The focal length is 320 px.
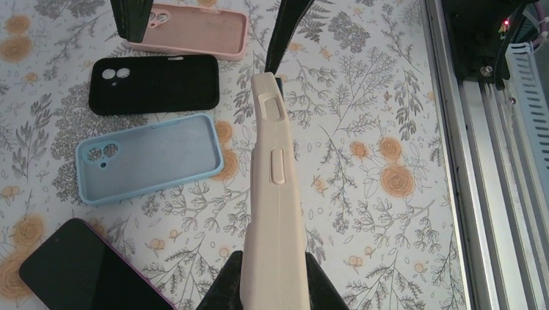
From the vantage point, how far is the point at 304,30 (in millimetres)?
445

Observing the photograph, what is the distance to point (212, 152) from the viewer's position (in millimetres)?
360

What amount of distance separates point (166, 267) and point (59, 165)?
0.166 m

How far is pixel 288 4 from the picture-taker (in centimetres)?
14.8

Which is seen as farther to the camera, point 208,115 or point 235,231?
point 208,115

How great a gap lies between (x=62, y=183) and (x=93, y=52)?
17.6 cm

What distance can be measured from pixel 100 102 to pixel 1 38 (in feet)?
0.561

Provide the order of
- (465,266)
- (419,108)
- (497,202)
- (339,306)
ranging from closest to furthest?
(339,306) < (465,266) < (497,202) < (419,108)

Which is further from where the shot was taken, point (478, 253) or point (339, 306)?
point (478, 253)

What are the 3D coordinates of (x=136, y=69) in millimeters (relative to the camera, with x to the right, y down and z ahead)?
(-173, -107, 390)

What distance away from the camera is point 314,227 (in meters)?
0.340

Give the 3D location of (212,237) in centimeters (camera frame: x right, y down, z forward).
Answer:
(-6.4, 8.5, 32.6)

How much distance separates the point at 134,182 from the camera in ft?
1.111

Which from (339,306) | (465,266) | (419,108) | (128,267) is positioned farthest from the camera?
(419,108)

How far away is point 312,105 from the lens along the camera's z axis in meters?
0.399

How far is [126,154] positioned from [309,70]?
24.8 centimetres

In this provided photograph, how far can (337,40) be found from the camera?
44.3cm

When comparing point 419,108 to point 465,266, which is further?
point 419,108

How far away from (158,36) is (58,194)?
0.230 m

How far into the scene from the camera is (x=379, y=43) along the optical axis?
44.8cm

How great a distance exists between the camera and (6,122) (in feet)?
1.154

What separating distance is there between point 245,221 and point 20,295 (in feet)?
0.728

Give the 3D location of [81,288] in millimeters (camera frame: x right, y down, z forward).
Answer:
(-179, 124, 288)
